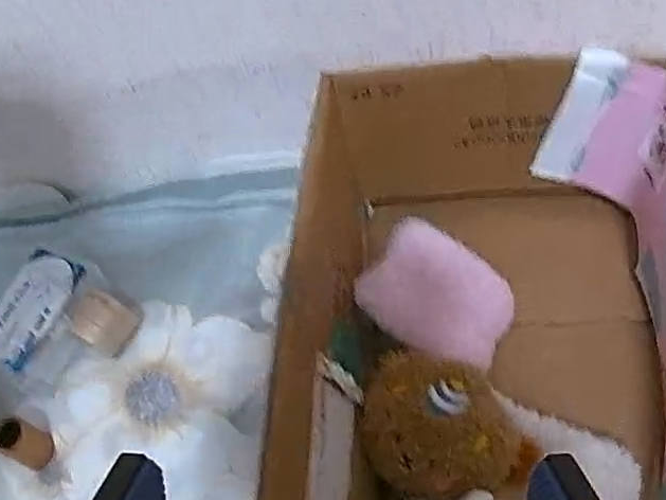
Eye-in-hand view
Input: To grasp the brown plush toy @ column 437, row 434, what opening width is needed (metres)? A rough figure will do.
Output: Something like 0.06 metres.
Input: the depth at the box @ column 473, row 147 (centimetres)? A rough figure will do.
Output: 32 centimetres.
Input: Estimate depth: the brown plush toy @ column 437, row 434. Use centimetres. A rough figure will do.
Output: Depth: 24 centimetres.
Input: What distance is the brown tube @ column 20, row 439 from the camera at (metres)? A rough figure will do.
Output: Estimated at 0.31 metres.
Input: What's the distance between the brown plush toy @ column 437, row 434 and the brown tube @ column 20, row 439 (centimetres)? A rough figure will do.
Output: It comes to 22 centimetres.
